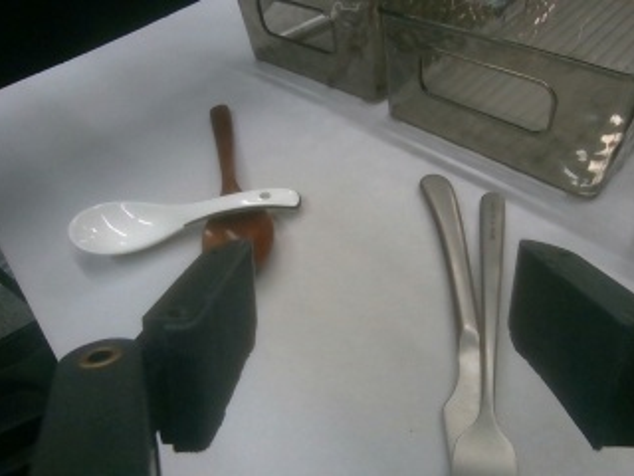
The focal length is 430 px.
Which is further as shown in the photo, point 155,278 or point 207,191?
point 207,191

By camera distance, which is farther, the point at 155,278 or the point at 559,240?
the point at 155,278

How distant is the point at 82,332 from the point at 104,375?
0.199 meters

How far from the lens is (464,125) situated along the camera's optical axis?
26.0 centimetres

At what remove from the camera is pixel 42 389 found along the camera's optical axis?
0.909 ft

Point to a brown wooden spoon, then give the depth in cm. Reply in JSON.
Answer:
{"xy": [226, 161], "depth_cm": 30.0}

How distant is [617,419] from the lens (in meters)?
0.068

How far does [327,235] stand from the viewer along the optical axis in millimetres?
249

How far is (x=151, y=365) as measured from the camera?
6.9 centimetres

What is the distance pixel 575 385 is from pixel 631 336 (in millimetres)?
18

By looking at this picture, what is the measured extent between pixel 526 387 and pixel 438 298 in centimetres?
5.5

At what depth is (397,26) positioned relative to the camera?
251 mm

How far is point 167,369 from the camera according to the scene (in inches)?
2.72

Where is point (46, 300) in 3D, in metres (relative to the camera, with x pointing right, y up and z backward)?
(-0.154, -0.036, -0.255)

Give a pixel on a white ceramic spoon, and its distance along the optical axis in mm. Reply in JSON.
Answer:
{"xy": [151, 221], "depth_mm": 265}

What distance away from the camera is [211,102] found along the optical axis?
36.3cm

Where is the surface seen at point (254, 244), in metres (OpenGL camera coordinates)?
(-0.033, -0.004, -0.236)

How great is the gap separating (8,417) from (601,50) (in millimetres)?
471

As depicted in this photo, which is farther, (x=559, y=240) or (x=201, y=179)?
(x=201, y=179)
